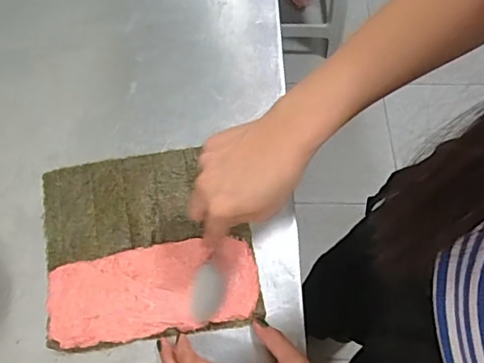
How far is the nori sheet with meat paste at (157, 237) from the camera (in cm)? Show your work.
Edge pixels: (46, 255), (255, 256)
Physical size ≈ 20.5 cm
Size in the image = √((255 - 46)² + (256 - 255)²) = 209 px
Focal length ≈ 490 px
Depth = focal length · physical size / size in the image = 490 · 20.5 / 209 = 48.1 cm
